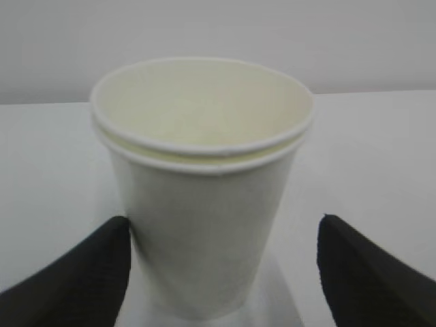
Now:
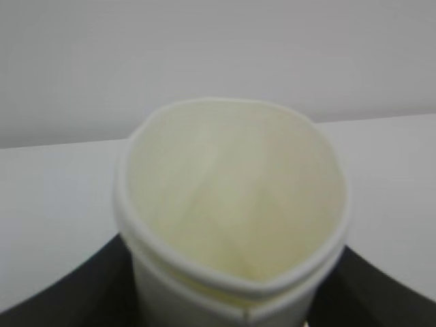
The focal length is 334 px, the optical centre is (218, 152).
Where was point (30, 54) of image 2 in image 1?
[67, 18]
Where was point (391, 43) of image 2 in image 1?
[410, 20]
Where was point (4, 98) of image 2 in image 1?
[42, 59]
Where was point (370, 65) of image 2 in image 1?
[388, 41]
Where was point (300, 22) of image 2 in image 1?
out of view
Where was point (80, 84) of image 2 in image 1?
[111, 48]
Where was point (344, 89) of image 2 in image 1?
[360, 64]
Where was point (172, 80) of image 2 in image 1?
[196, 49]
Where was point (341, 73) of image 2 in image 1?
[359, 47]
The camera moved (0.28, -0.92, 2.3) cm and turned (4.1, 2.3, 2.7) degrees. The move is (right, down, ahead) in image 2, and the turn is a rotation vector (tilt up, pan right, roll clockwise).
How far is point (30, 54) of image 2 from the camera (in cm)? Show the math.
Match in image 1: (67, 18)
Lens distortion: small
With the camera's turn undone = (67, 18) rotated by (-4.1, -2.3, -2.7) degrees = (49, 50)
Disparity in x = 49 - 30 = 19 px
Pixels from centre = 49 - 218 = -169 px
Depth = (focal length * move right - pixels from centre * move ahead) / disparity = (334 * 0.28 - (-169) * 2.3) / 19 = (93.52 - (-388.7)) / 19 = 482.22 / 19 = 25.4 cm
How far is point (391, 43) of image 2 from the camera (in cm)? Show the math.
Match in image 1: (410, 20)
Lens distortion: small
With the camera's turn undone = (410, 20) rotated by (-4.1, -2.3, -2.7) degrees = (382, 41)
Disparity in x = 382 - 391 = -9 px, too small to triangulate
Depth by eye ≈ 32.8 cm
